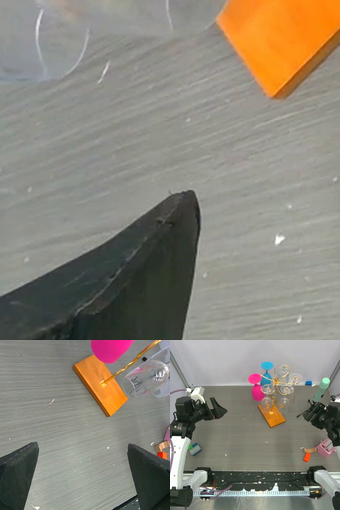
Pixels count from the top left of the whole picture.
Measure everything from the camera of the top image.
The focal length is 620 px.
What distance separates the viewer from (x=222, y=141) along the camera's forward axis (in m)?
0.514

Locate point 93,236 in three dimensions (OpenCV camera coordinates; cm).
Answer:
(-6.8, 6.2, 62.3)

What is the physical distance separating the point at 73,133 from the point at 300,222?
0.269 m

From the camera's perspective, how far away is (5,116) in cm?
71.3

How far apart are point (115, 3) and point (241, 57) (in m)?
0.224

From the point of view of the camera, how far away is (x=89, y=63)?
2.025 feet

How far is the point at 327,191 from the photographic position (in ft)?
1.468

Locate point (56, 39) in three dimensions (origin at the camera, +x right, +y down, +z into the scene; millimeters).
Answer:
(-59, -71, 350)

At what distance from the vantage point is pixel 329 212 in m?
0.448

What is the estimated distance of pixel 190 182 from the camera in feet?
1.767

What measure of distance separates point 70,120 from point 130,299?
0.557 meters

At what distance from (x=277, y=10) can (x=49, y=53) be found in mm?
180

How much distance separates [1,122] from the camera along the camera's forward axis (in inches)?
28.26

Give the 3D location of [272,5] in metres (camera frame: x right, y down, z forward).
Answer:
(0.076, -0.123, 0.451)

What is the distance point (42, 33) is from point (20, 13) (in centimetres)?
1.6

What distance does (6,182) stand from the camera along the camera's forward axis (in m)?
0.716

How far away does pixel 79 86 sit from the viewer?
63.1cm

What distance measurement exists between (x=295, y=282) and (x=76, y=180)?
0.850 ft
